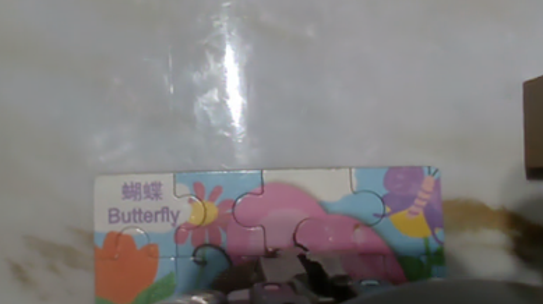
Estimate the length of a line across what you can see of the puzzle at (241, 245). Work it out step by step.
Actual span ≈ 12.0 cm
Edges: (95, 252), (442, 237)
Span in pixels = √((442 − 95)² + (252 − 237)²) = 347 px
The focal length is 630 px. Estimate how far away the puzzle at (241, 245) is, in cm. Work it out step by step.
Distance from the camera = focal length × actual span ÷ span in pixels = 630 × 12.0 ÷ 347 = 21.8 cm
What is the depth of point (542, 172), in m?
0.218
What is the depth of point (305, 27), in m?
0.226
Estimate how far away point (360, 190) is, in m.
0.220
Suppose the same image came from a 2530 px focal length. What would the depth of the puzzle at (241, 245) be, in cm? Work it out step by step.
Distance from the camera = focal length × actual span ÷ span in pixels = 2530 × 12.0 ÷ 347 = 87.5 cm
